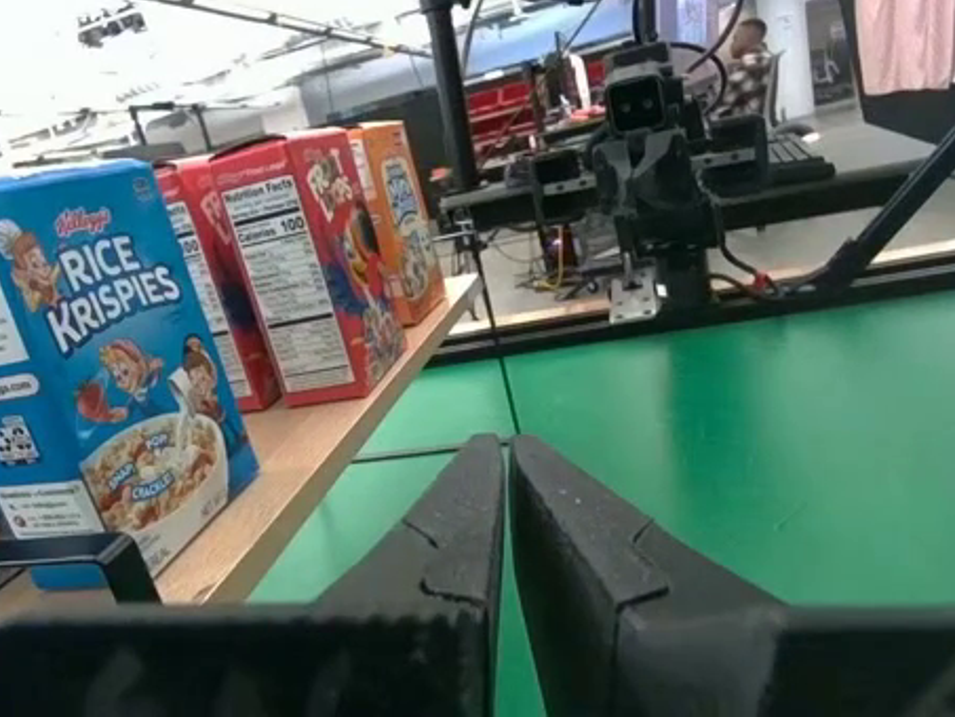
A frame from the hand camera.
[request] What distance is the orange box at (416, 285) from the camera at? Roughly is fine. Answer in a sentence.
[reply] Relative to the camera, the orange box at (416, 285) sits at a depth of 43 centimetres.
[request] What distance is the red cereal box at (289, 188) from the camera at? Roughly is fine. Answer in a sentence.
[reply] Relative to the camera, the red cereal box at (289, 188) sits at a depth of 29 centimetres.
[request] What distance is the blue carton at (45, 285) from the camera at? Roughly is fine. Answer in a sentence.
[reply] Relative to the camera, the blue carton at (45, 285) sits at a depth of 18 centimetres.
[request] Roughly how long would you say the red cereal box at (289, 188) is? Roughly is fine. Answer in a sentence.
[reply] The longest side of the red cereal box at (289, 188) is approximately 12 centimetres.
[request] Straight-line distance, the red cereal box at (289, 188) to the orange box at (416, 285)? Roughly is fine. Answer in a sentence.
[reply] The actual distance between the red cereal box at (289, 188) and the orange box at (416, 285) is close to 15 centimetres.
